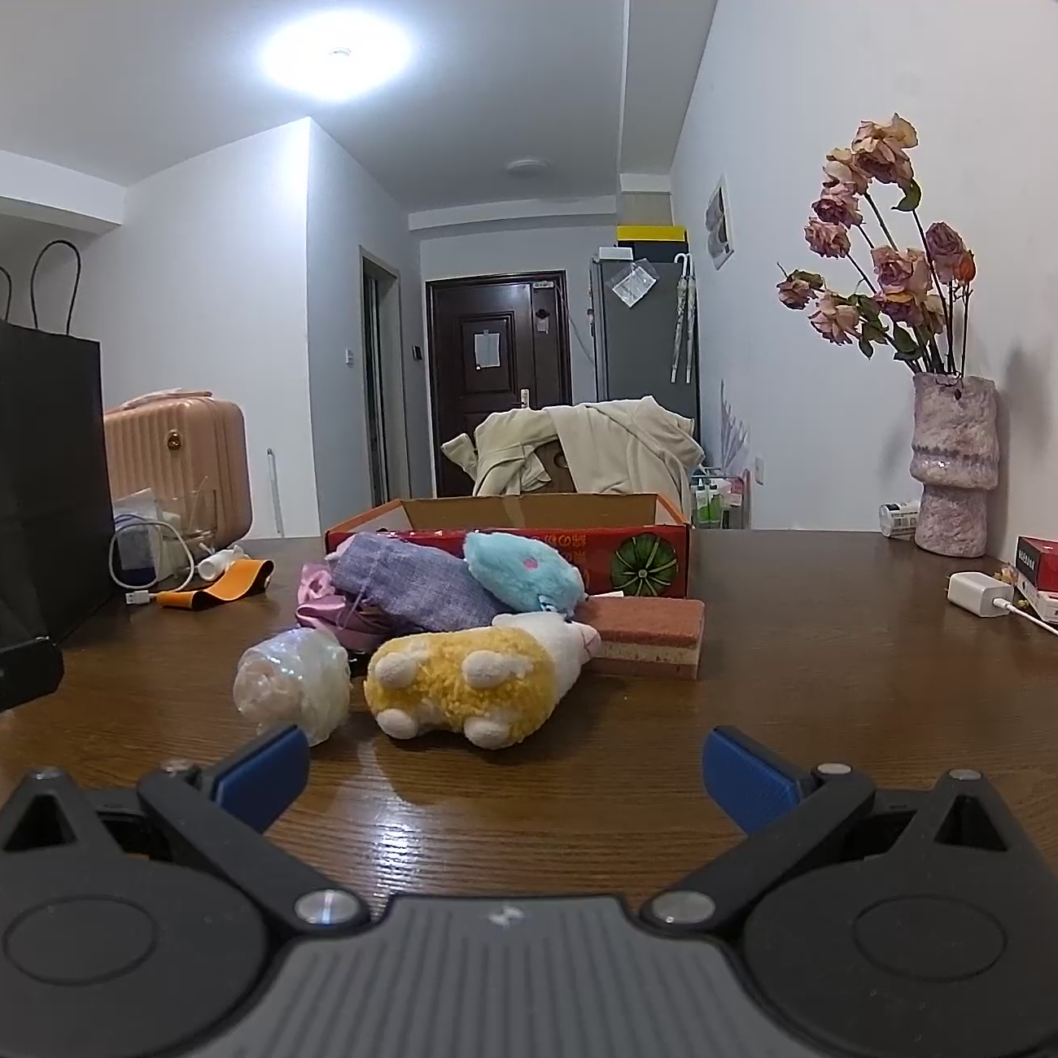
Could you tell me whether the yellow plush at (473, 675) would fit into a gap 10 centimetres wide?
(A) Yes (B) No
A
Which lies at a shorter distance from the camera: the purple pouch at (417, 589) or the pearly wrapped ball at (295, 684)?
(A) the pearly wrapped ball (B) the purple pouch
A
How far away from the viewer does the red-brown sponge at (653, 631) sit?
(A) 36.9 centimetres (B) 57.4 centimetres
A
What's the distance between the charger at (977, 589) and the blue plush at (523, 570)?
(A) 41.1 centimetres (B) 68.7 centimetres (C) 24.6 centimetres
A
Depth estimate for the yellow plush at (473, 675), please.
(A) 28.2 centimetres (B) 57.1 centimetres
A
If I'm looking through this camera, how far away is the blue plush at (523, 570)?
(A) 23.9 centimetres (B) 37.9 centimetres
B
